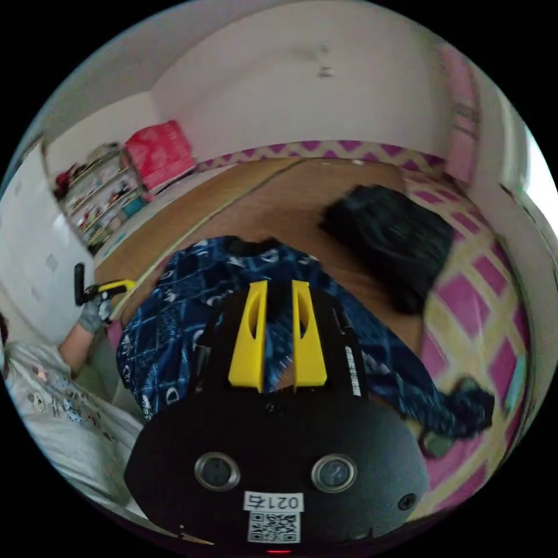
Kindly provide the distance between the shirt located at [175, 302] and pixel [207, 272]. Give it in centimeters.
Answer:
13.3 cm
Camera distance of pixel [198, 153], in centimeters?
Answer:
178.2 cm
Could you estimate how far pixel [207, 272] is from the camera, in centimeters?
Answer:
46.8 cm
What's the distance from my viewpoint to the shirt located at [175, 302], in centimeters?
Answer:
42.0 cm
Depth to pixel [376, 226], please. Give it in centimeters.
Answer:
34.8 cm
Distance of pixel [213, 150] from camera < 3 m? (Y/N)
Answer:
Y
